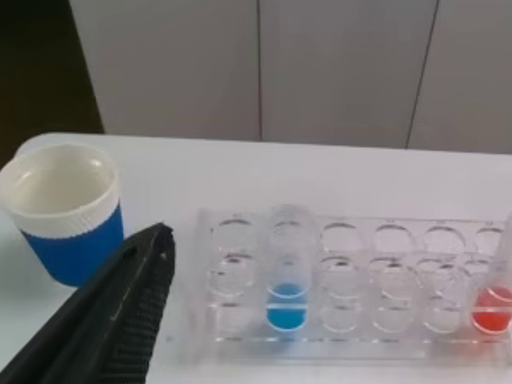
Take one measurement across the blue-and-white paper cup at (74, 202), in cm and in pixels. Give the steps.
True size ~ 7.2 cm
Edge pixels: (25, 237), (116, 173)
Apparent size = sqrt((116 - 25)**2 + (237 - 173)**2) = 111 px
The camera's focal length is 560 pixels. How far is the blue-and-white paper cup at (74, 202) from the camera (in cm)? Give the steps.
Distance = focal length * true size / apparent size = 560 * 7.2 / 111 = 36.3 cm
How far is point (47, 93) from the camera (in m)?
1.84
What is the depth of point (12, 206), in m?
0.35
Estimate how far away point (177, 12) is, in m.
1.12
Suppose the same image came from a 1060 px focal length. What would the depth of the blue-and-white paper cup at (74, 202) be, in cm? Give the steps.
Distance = focal length * true size / apparent size = 1060 * 7.2 / 111 = 68.8 cm
